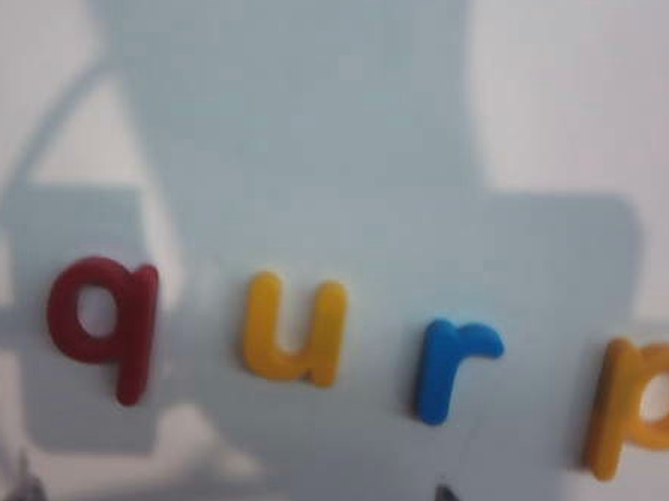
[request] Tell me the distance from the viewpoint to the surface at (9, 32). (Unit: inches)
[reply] 5.4 inches from the camera.
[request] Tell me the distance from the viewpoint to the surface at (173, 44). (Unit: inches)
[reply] 5.5 inches from the camera.
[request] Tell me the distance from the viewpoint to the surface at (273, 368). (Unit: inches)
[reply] 6.1 inches from the camera.
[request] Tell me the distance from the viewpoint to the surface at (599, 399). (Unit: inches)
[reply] 6.2 inches from the camera.
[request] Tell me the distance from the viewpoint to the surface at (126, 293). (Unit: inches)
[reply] 5.9 inches from the camera.
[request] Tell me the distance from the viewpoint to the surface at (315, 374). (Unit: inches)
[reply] 6.1 inches from the camera.
